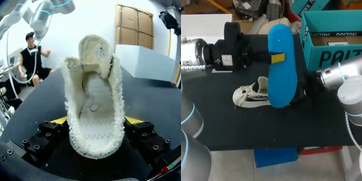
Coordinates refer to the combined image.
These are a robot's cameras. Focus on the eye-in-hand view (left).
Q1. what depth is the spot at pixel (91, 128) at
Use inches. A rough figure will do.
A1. 4

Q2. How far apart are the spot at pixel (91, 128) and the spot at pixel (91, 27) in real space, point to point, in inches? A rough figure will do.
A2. 62

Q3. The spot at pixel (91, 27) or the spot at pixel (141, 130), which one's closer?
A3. spot at pixel (141, 130)

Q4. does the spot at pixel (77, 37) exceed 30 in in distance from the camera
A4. yes

